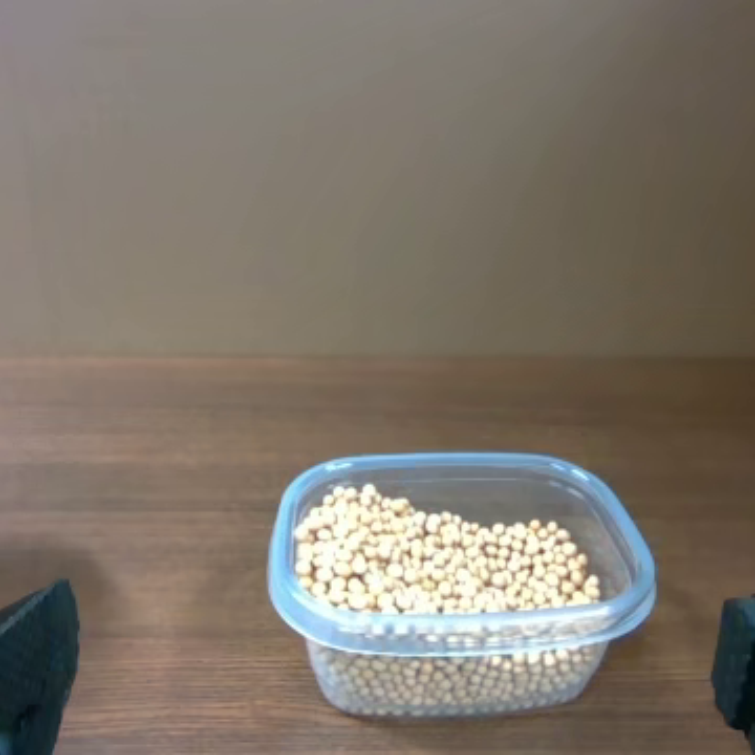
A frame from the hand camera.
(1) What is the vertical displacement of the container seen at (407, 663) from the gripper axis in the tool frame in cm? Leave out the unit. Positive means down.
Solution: 13.9
